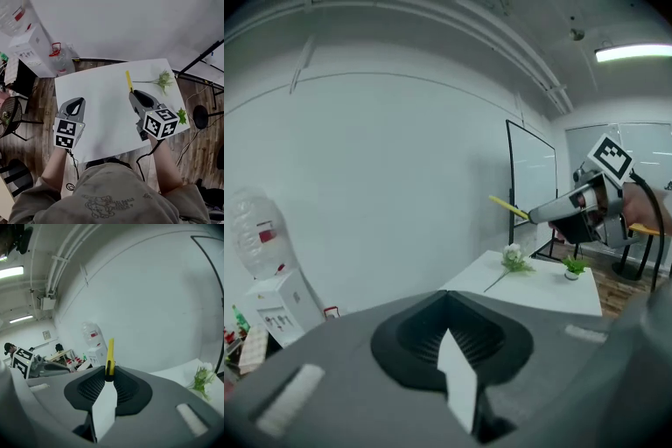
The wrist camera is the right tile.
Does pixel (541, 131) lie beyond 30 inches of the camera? Yes.
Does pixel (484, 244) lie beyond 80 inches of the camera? No.
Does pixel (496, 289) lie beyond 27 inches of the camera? No.
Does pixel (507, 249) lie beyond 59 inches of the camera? No.
